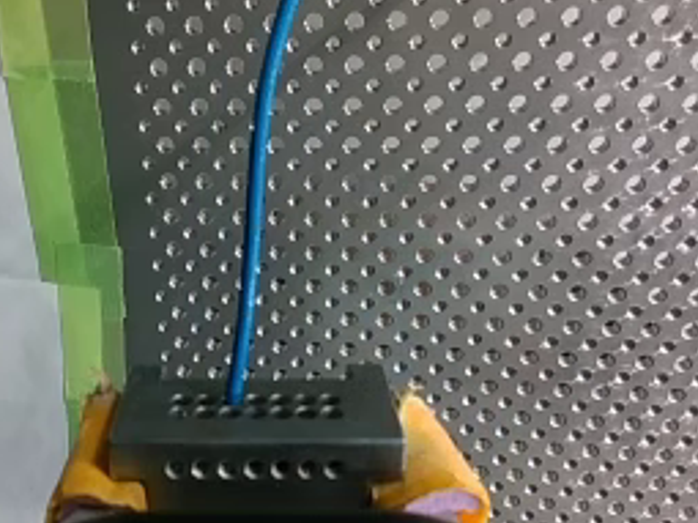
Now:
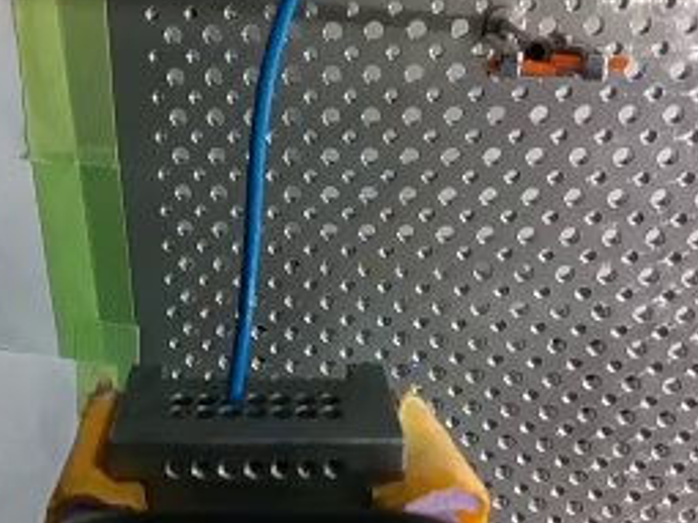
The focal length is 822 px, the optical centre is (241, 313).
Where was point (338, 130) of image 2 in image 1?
[321, 36]
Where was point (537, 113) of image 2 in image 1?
[525, 16]
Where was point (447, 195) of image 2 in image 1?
[433, 104]
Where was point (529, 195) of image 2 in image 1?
[516, 102]
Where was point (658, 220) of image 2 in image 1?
[645, 126]
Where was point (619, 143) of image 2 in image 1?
[608, 46]
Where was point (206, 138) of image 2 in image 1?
[185, 48]
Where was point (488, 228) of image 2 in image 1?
[474, 138]
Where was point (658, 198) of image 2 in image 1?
[646, 103]
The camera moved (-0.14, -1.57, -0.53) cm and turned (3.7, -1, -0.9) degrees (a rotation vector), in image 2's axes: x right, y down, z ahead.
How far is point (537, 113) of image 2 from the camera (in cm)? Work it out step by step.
Match in image 1: (525, 16)
Lens distortion: small
With the camera's turn undone = (525, 16) rotated by (-3.7, 1, 0.9) degrees = (539, 78)
Shift in y = 78 − 113 = -35 px
Pixels from centre = 78 − 313 = -235 px
Depth = (focal length × move down − pixels from centre × move ahead) ÷ shift = (822 × (-1.57) − (-235) × (-0.53)) ÷ (-35) = (-1290.54 − 124.55) ÷ (-35) = -1415.09 ÷ (-35) = 40.4 cm
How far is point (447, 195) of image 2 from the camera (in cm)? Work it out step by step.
Match in image 1: (433, 104)
Lens distortion: small
With the camera's turn undone = (433, 104) rotated by (-3.7, 1, 0.9) degrees = (448, 162)
Shift in y = 162 − 195 = -33 px
Pixels from centre = 162 − 313 = -151 px
Depth = (focal length × move down − pixels from centre × move ahead) ÷ shift = (822 × (-1.57) − (-151) × (-0.53)) ÷ (-33) = (-1290.54 − 80.03) ÷ (-33) = -1370.57 ÷ (-33) = 41.5 cm
